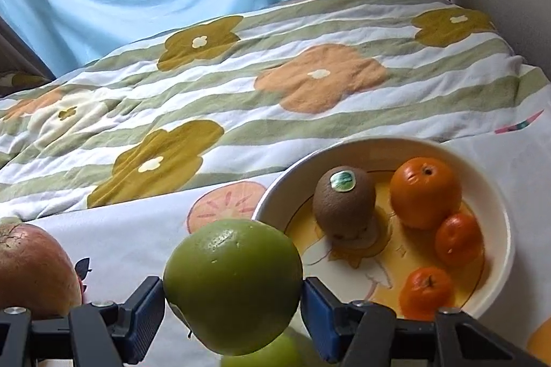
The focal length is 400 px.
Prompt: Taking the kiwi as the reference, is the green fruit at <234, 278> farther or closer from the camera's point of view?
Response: closer

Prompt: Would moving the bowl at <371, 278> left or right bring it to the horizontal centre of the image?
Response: left

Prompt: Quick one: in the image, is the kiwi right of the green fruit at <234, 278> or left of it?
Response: right

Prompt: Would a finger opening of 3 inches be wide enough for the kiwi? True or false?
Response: true

